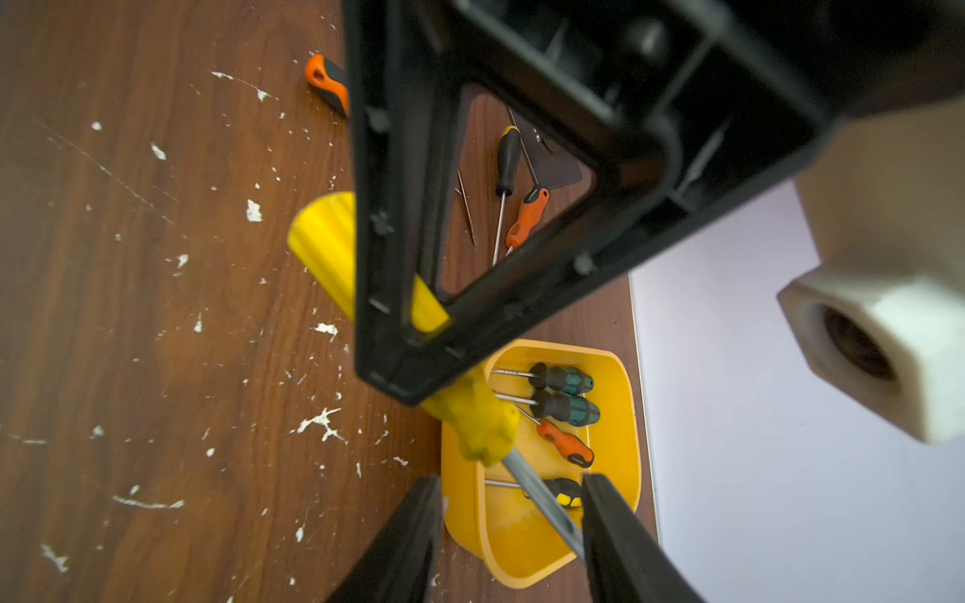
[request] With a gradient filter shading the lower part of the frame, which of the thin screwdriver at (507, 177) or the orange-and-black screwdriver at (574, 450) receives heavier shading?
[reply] the orange-and-black screwdriver
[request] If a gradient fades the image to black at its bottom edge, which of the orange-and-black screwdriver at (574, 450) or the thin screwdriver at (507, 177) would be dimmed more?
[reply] the orange-and-black screwdriver
